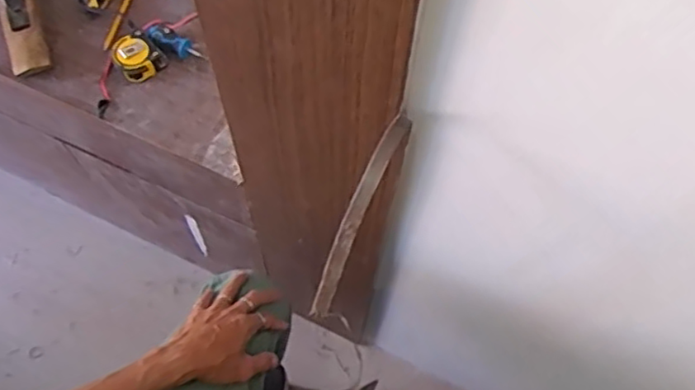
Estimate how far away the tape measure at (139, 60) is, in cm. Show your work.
Edges: (121, 37), (153, 76)
Real size ~ 7.5 cm
Size in the image = sqrt((153 - 121)**2 + (76 - 37)**2) = 50 px
Focal length ~ 640 px
Depth = focal length * real size / size in the image = 640 * 7.5 / 50 = 96.0 cm
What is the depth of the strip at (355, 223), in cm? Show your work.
Edges: (404, 112), (313, 316)
Real size ~ 18.0 cm
Size in the image = sqrt((404 - 313)**2 + (316 - 112)**2) = 223 px
Depth = focal length * real size / size in the image = 640 * 18.0 / 223 = 51.7 cm
